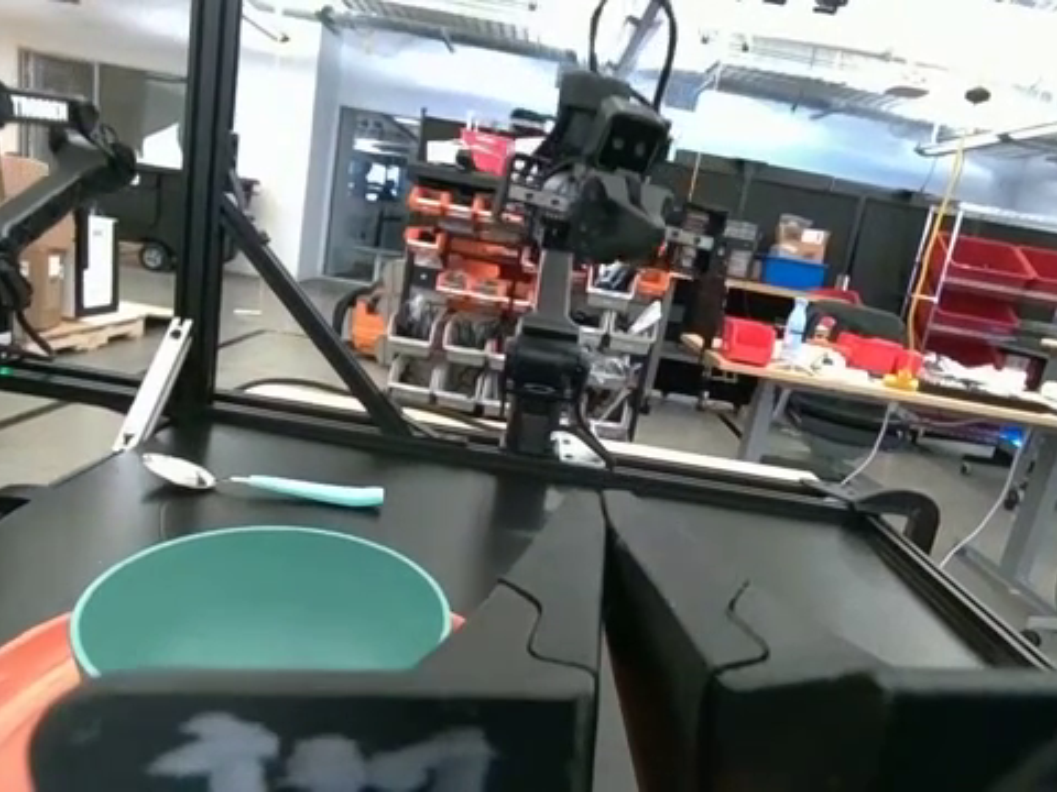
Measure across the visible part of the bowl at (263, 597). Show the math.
Physical size ~ 14.5 cm
Opposite edges: (77, 602), (443, 596)
Apparent size = sqrt((443 - 77)**2 + (602 - 596)**2) = 366 px
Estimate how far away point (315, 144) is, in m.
4.519
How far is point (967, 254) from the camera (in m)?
3.698
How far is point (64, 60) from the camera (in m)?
4.039
